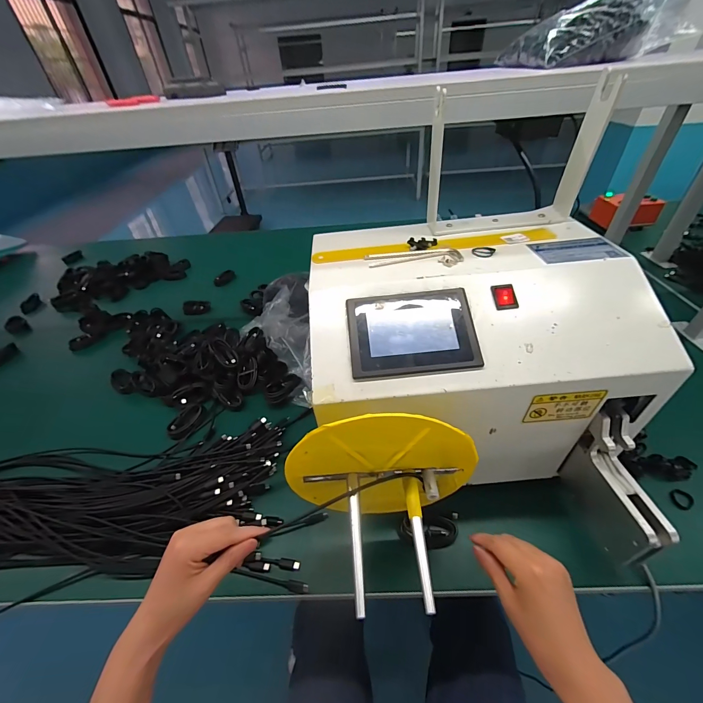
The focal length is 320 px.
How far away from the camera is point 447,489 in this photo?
0.362 metres

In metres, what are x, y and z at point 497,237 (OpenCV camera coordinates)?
(0.205, -0.160, 0.449)

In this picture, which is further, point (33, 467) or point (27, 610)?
point (27, 610)

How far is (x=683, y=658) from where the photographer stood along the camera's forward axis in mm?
1025

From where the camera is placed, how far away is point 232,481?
0.490 metres

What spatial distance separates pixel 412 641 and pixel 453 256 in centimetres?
72.5

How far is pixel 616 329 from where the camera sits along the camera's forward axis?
13.55 inches

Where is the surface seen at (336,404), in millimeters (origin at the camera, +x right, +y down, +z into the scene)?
(-15, 56, 335)

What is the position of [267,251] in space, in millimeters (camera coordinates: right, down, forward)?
(-274, -324, 1041)

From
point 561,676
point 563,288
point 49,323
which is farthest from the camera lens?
point 49,323

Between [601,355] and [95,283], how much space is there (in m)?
1.215

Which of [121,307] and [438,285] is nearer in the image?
[438,285]

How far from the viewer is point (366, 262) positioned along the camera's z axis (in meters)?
0.423

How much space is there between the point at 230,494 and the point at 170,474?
0.098 meters

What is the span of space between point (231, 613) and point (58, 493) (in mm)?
341

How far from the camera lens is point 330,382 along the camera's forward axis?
34.1 cm

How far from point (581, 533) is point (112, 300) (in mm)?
1208

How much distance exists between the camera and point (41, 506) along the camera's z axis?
450 mm

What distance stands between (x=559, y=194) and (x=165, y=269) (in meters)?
1.063

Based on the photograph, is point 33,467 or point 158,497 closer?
point 158,497

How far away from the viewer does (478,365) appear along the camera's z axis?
0.339 meters

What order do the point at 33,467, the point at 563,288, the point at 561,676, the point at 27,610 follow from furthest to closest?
1. the point at 27,610
2. the point at 33,467
3. the point at 563,288
4. the point at 561,676

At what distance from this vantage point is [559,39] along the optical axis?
1.529ft
